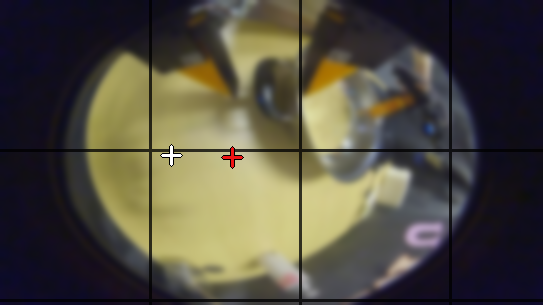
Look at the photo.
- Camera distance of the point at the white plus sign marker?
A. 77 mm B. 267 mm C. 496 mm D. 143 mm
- D
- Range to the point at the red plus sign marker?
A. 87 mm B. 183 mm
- B
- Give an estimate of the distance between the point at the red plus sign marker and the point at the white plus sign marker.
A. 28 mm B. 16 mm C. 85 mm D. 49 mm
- C
